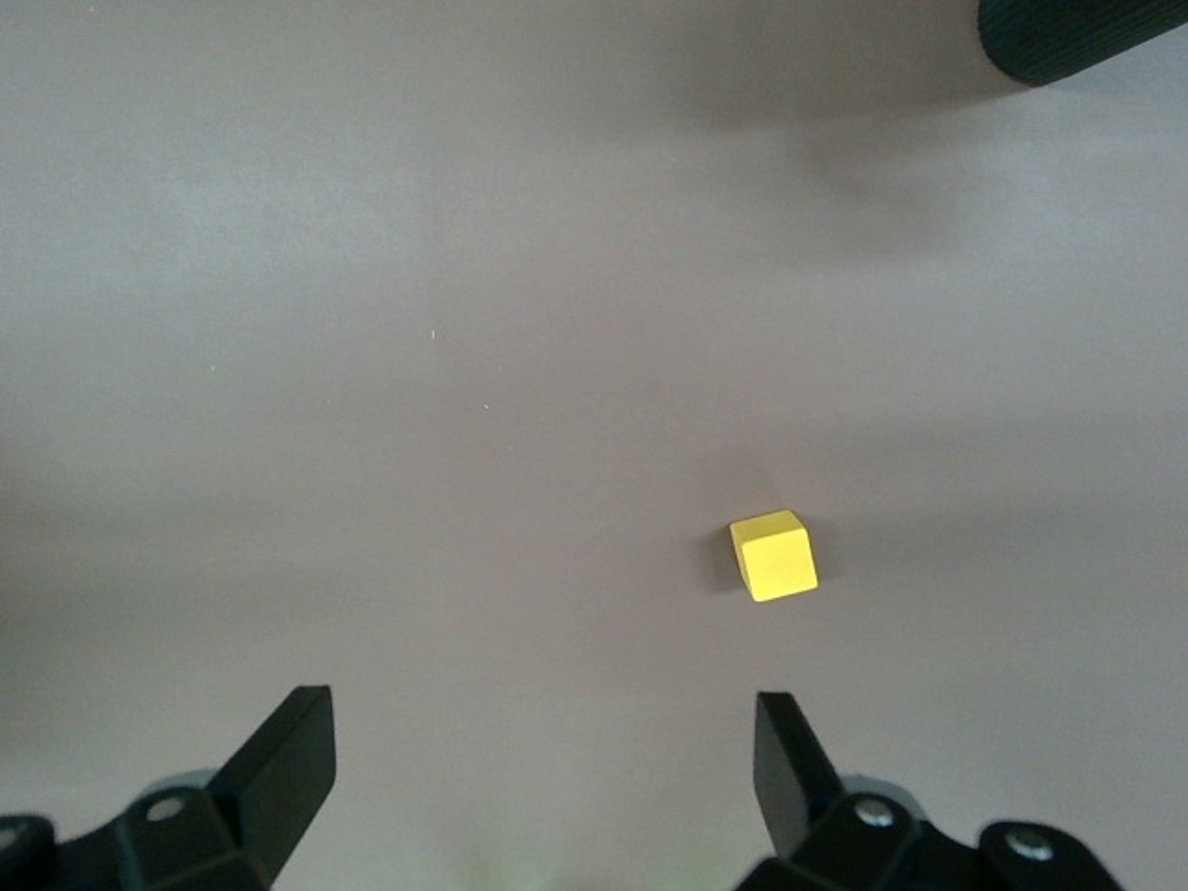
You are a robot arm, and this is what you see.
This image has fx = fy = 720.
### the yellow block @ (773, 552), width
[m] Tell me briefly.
From the image, the width of the yellow block @ (773, 552) is estimated at 0.05m.

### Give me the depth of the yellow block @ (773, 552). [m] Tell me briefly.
The depth of the yellow block @ (773, 552) is 0.53m.

